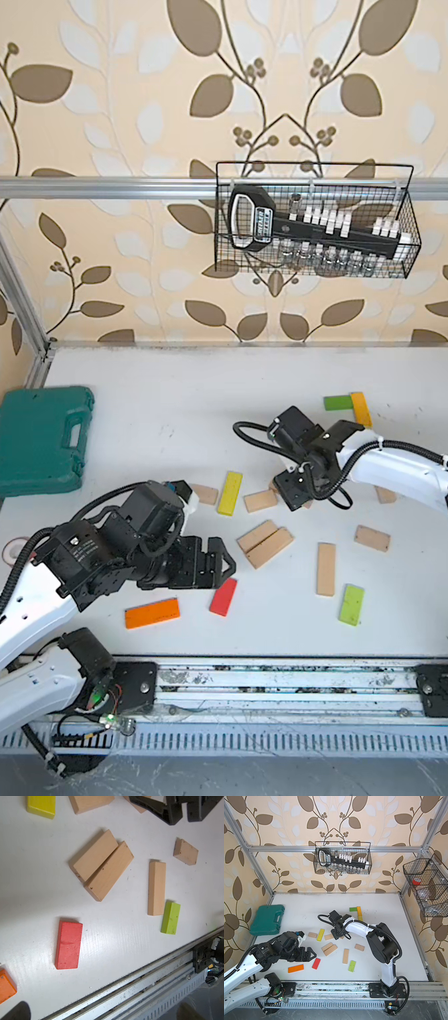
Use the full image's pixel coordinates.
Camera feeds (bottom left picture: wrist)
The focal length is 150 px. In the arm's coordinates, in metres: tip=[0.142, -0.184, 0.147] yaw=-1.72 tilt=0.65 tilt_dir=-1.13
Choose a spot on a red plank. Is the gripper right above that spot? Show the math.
Red plank: pixel (68, 944)
Going straight down, the gripper lands at: (50, 952)
Error right in the image: about 0.020 m
Error up in the image: about 0.011 m
Image right, in the arm's axes = (cos(yaw), sin(yaw)) = (cos(-1.72), sin(-1.72)) = (-0.149, -0.989)
Image up, in the arm's axes = (-sin(yaw), cos(yaw)) = (0.989, -0.149)
Move = error right * image right + error up * image up = 0.020 * (-0.149, -0.989) + 0.011 * (0.989, -0.149) = (0.008, -0.021) m
Target = tip + move = (0.142, -0.184) + (0.008, -0.021) = (0.150, -0.205) m
Length of the move = sqrt(0.008^2 + (-0.021)^2) = 0.022 m
Lined up (within 0.02 m)? 0.022 >= 0.02, so no
